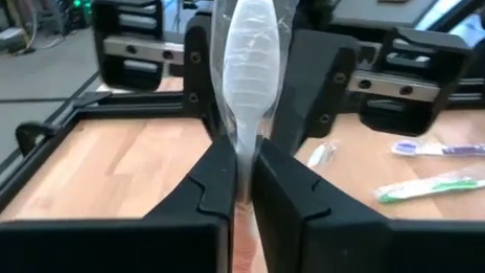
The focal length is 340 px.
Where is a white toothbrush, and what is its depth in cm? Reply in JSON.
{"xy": [252, 54], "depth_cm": 9.8}
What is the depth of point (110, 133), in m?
0.588
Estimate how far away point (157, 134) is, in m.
0.570
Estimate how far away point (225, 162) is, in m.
0.084
